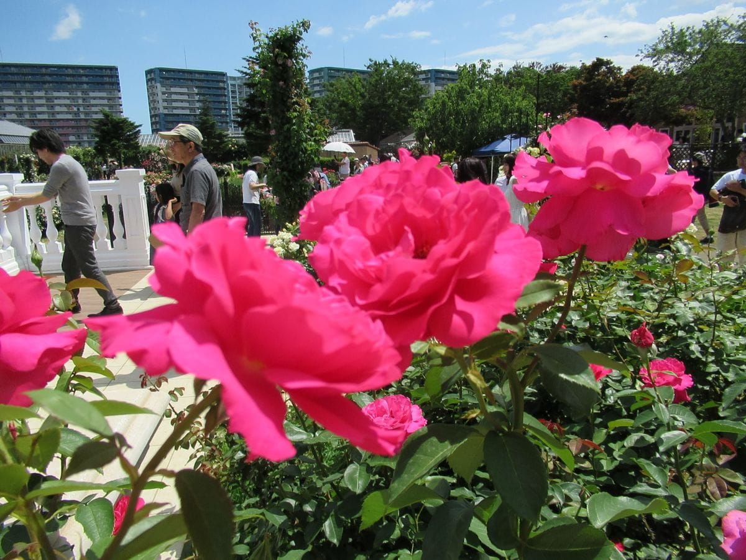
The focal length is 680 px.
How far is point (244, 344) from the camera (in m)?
1.346
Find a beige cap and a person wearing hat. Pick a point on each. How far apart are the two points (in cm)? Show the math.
Beige cap: at (184, 133), depth ≈ 440.8 cm
Person wearing hat: at (194, 177), depth ≈ 424.6 cm
Difference in the image plane ≈ 32.8 cm
Depth difference = 440.8 − 424.6 = 16.2 cm
Total distance = √(difference in the image plane² + depth difference²) = √(32.8² + 16.2²) = 36.6 cm
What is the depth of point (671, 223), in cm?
158.4
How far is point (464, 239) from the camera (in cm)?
140.9
